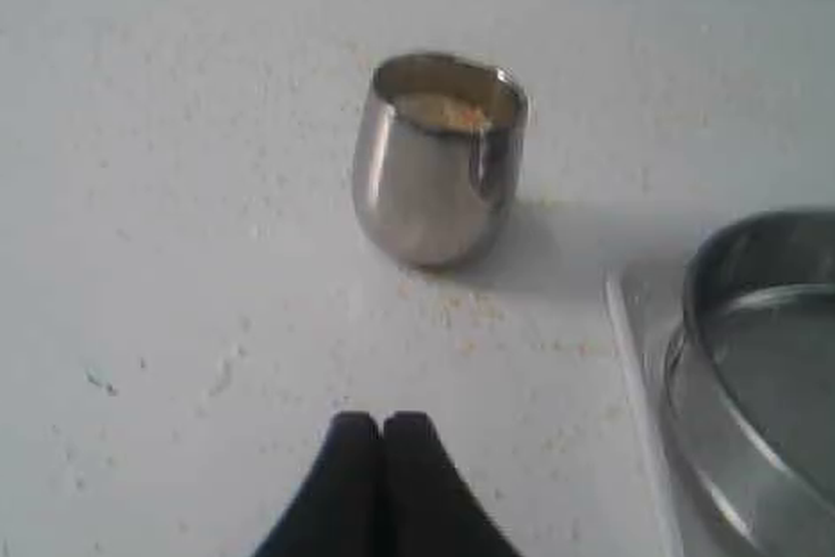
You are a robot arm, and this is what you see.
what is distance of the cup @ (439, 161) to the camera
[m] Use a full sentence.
From the viewpoint of this photo, the cup @ (439, 161) is 0.352 m away.
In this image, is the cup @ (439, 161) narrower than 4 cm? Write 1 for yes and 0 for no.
0
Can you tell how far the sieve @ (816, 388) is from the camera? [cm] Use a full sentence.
Seen from the camera, the sieve @ (816, 388) lies at a depth of 34.6 cm.
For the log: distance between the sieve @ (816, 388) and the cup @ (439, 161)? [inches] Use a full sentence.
Taking depth into account, the sieve @ (816, 388) and the cup @ (439, 161) are 6.8 in apart.
